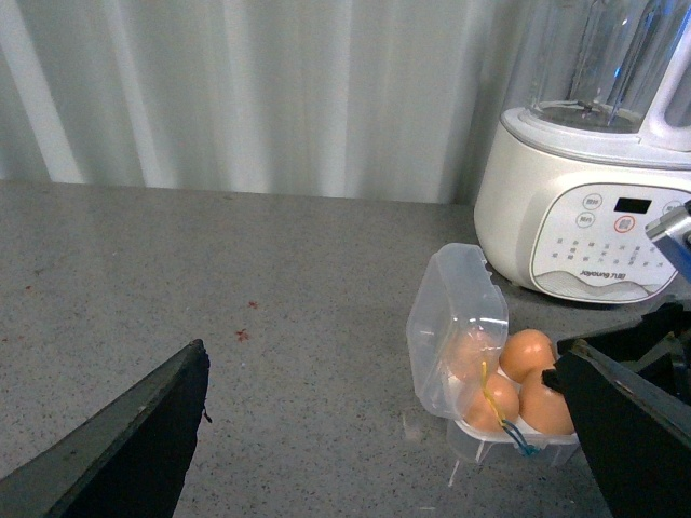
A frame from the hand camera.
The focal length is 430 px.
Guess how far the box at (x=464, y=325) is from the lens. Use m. 0.257 metres
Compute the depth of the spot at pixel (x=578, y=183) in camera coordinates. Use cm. 38.6 centimetres
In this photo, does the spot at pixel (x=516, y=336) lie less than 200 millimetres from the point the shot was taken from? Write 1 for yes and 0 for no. 0
